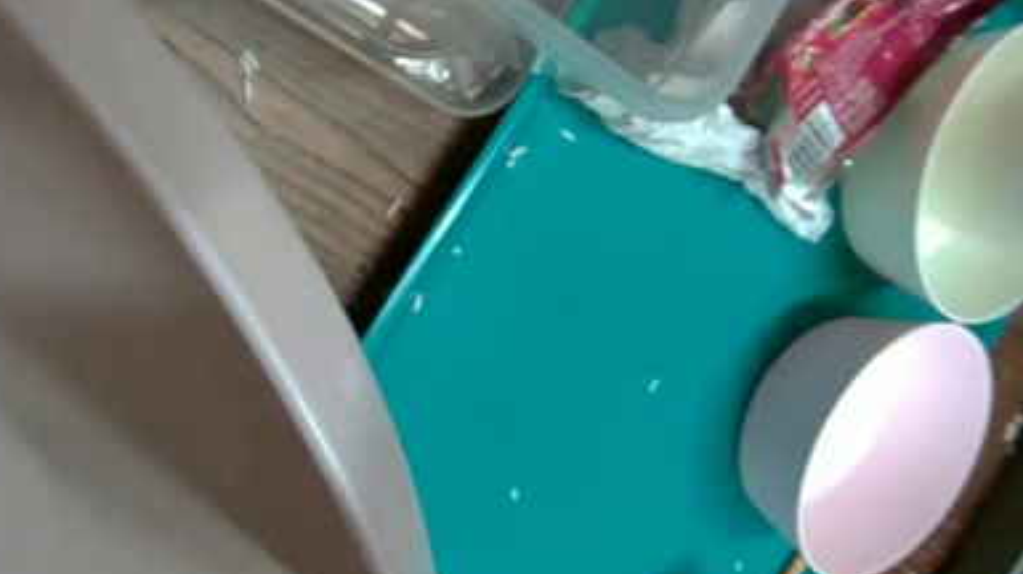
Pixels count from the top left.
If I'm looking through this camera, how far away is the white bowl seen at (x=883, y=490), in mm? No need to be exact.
394mm, roughly.
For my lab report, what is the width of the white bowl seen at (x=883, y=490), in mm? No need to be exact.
Roughly 113mm.
